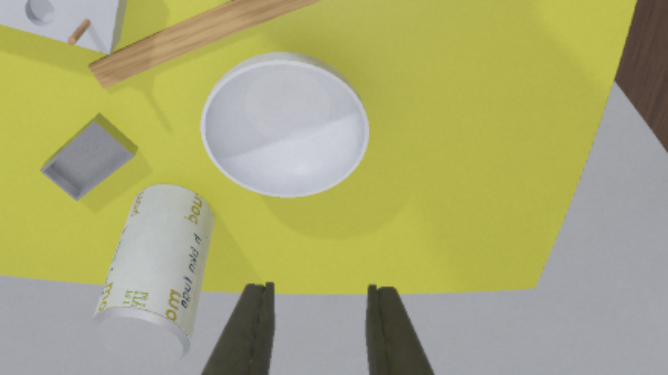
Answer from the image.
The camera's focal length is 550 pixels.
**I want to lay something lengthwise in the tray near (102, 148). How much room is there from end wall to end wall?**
approximately 70 millimeters

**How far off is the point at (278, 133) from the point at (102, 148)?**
approximately 131 millimeters

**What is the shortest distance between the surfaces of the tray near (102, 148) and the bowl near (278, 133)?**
approximately 66 millimeters

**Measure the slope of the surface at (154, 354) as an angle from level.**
approximately 0°

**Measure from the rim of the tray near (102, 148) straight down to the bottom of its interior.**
approximately 8 millimeters

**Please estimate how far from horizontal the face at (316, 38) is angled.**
approximately 0°

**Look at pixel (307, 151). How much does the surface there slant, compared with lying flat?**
approximately 34°

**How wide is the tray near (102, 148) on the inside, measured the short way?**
approximately 33 millimeters

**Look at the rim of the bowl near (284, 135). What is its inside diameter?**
approximately 98 millimeters

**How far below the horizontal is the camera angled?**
approximately 48°

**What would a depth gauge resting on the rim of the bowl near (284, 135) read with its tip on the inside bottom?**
approximately 31 millimeters

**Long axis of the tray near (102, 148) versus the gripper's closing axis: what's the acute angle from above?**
approximately 38°

